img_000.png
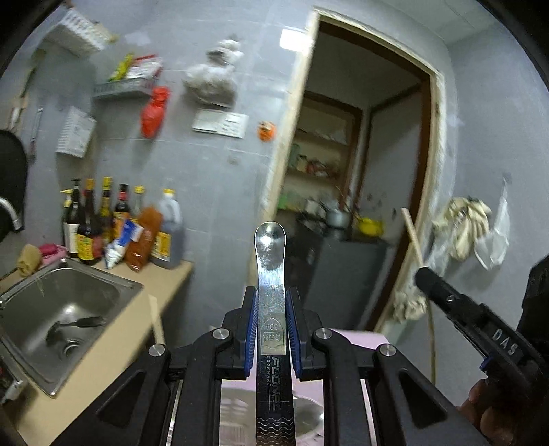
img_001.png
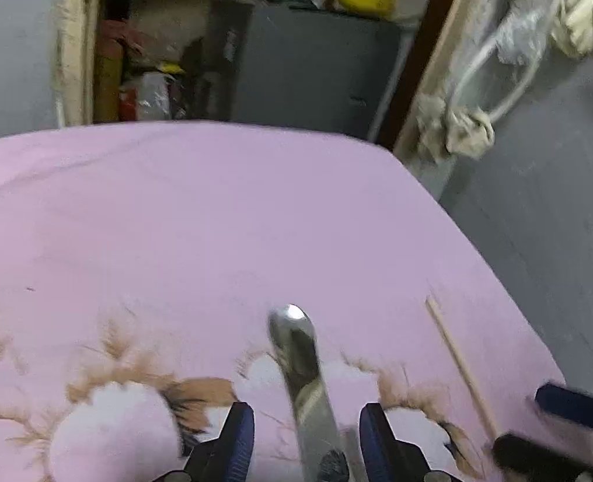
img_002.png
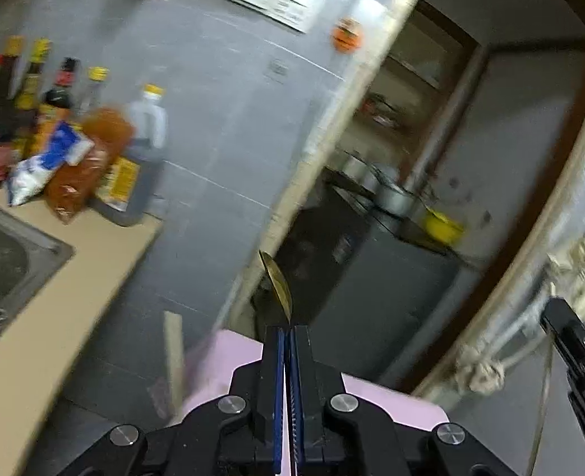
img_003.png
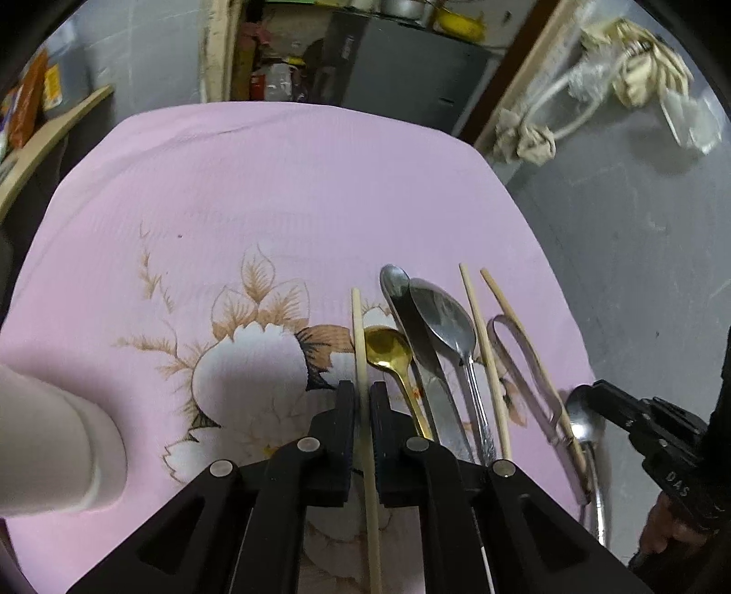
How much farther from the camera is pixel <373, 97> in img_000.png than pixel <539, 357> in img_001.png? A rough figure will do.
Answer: 53 inches
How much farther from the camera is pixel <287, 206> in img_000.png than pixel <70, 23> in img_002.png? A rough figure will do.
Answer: 58 inches
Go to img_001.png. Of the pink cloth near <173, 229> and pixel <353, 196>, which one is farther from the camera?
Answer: Pixel <353, 196>
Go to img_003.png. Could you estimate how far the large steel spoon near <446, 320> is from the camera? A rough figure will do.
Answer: 6 inches
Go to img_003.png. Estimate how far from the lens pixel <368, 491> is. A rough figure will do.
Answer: 4 inches
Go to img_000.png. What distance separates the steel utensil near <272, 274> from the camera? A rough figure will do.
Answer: 5 inches
